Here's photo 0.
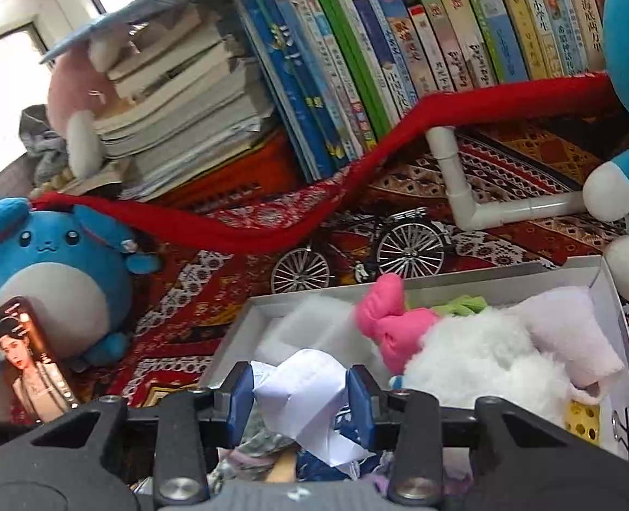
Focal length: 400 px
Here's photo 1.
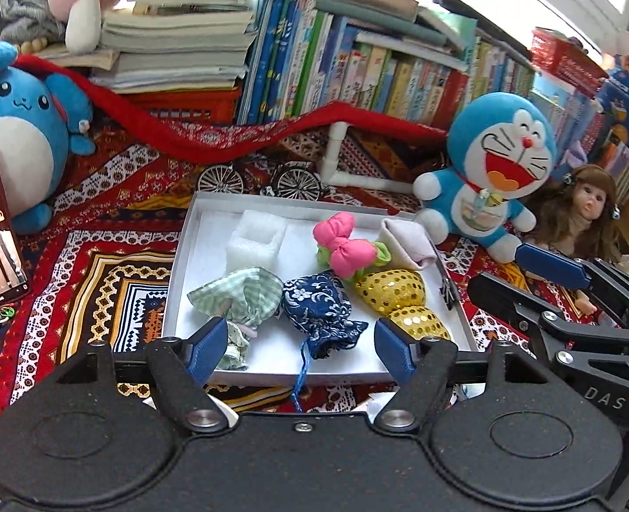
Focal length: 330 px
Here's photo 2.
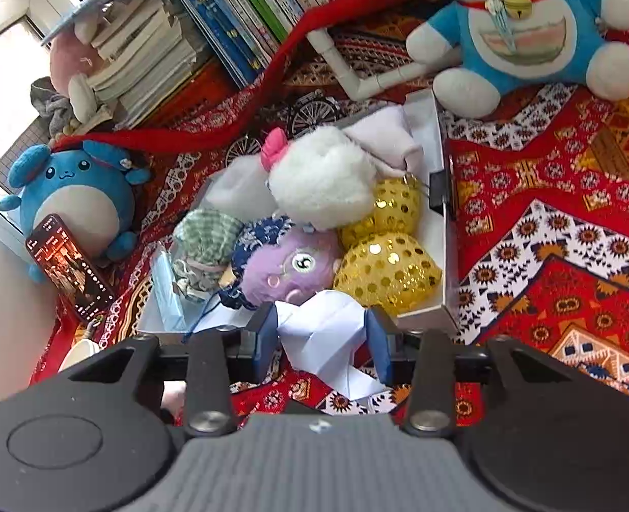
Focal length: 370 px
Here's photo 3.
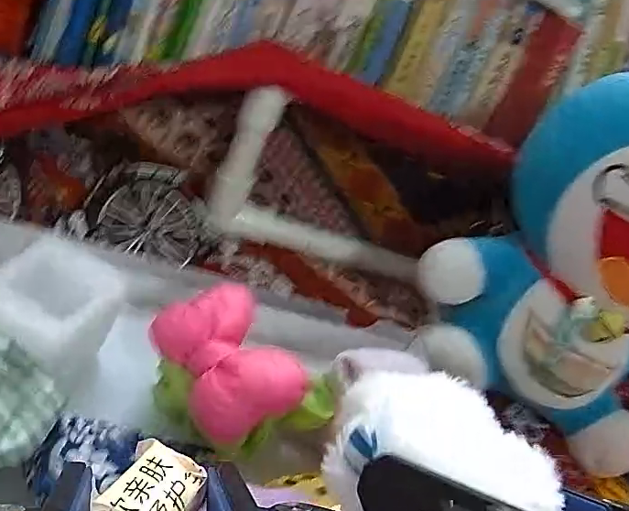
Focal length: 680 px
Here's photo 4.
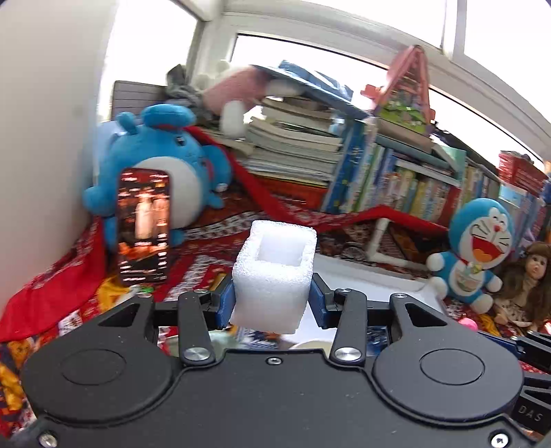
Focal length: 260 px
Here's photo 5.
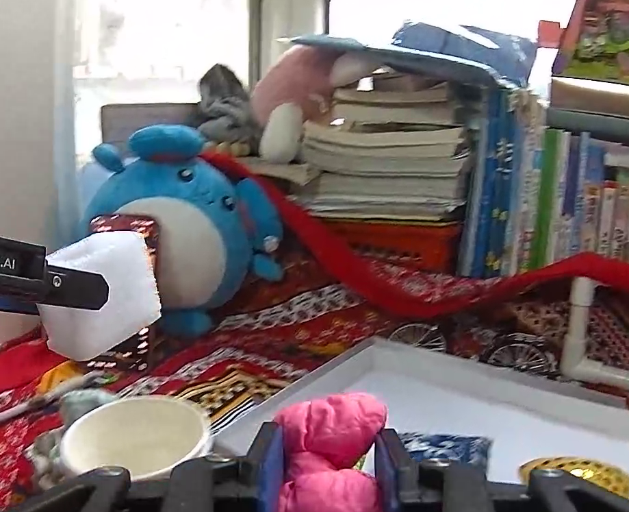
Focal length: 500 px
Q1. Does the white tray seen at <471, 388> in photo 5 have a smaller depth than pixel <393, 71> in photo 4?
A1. yes

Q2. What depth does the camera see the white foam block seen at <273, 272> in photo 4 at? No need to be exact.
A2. 13 cm

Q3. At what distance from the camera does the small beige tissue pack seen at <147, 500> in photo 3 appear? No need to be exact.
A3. 13 cm

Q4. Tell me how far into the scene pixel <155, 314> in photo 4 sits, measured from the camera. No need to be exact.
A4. 9 cm

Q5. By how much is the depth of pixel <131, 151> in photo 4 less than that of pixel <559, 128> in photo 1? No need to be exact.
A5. 21 cm

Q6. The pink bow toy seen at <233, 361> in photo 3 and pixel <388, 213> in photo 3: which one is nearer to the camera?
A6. the pink bow toy seen at <233, 361> in photo 3

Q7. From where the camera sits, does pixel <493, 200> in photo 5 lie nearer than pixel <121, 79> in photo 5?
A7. yes

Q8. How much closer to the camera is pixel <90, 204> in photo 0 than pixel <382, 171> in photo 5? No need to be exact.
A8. 16 cm

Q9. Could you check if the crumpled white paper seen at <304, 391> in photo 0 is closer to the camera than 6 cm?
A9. no

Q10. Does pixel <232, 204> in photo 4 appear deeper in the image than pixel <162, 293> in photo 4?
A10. yes

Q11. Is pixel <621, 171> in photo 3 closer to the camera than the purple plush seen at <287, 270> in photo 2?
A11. no

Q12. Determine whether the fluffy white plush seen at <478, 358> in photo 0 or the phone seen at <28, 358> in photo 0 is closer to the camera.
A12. the fluffy white plush

